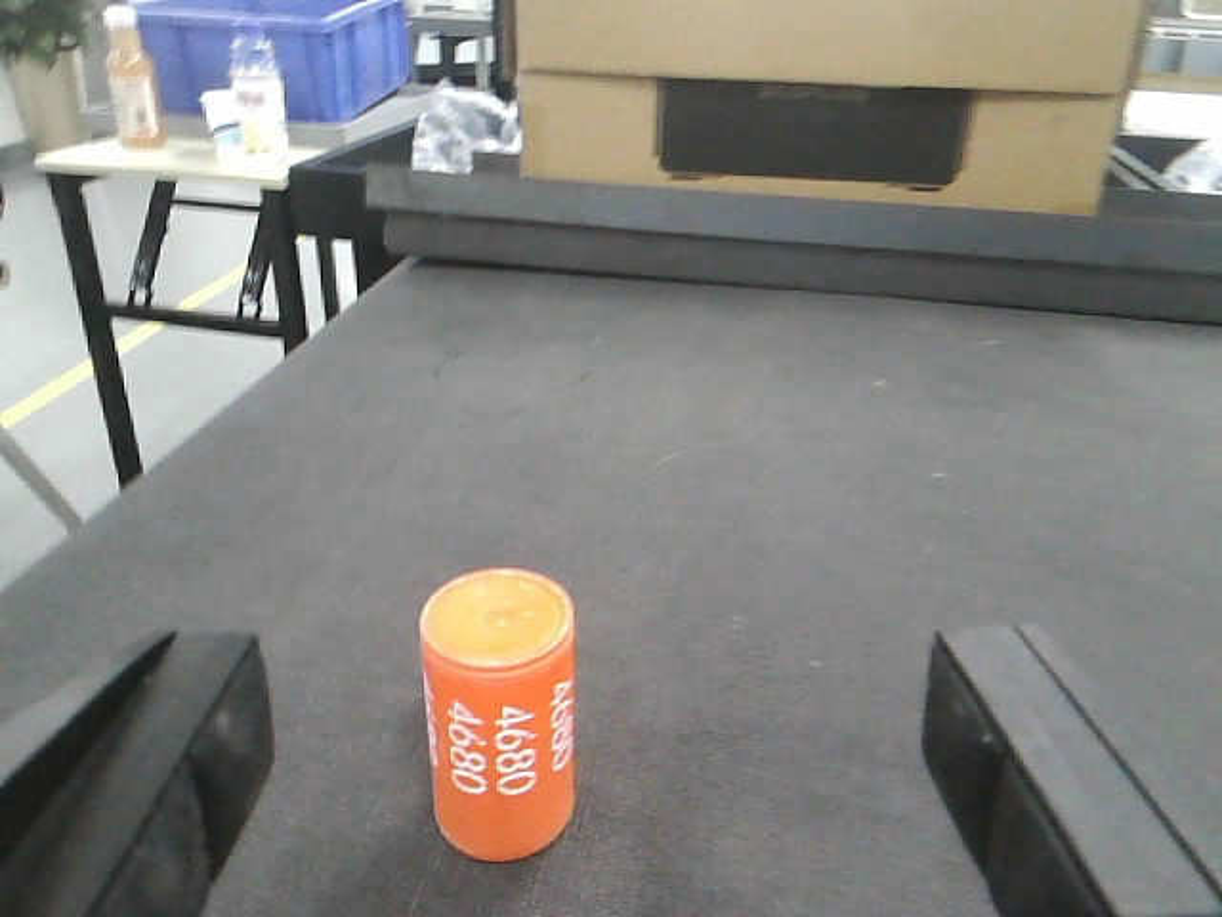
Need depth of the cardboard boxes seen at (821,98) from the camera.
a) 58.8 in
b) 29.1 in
b
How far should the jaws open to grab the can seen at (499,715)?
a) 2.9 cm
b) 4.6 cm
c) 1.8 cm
b
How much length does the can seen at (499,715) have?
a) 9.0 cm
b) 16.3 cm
a
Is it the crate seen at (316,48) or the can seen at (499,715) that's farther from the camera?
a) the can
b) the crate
b
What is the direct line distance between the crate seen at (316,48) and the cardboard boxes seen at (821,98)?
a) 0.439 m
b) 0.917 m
b
